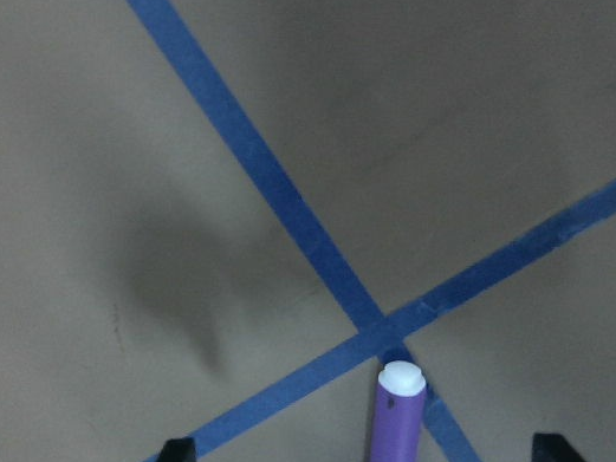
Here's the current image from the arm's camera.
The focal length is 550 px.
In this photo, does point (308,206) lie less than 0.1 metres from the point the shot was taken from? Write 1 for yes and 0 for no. 0
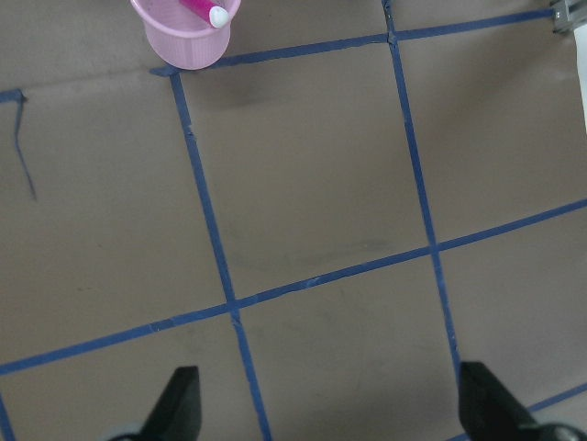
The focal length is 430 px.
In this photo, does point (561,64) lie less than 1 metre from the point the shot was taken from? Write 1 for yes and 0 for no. 1
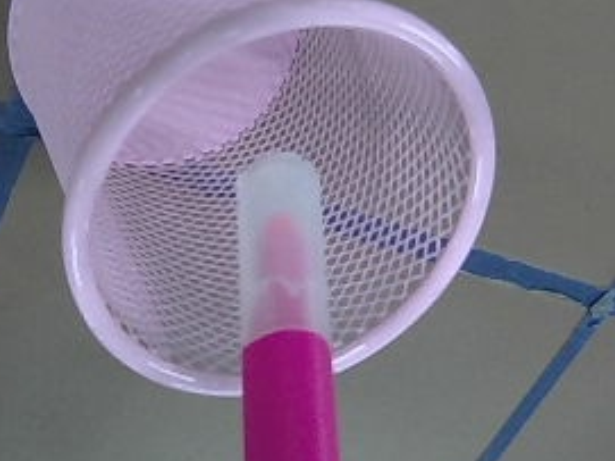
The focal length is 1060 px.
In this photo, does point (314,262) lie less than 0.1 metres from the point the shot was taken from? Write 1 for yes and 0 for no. 0
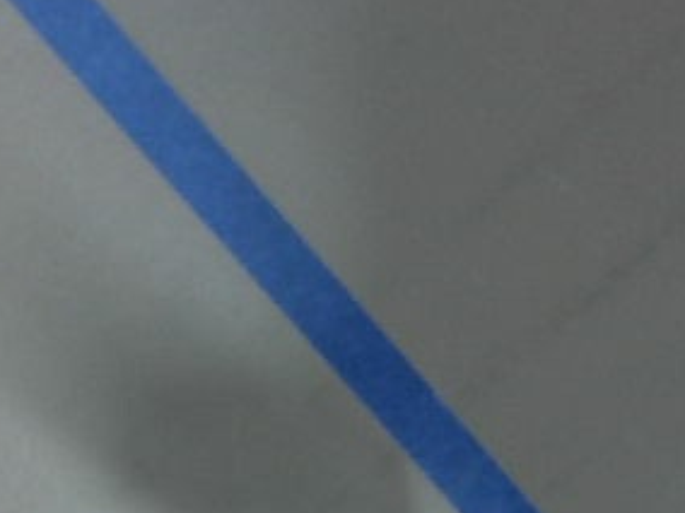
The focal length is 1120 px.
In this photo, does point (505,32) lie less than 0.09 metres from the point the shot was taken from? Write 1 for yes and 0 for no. 0
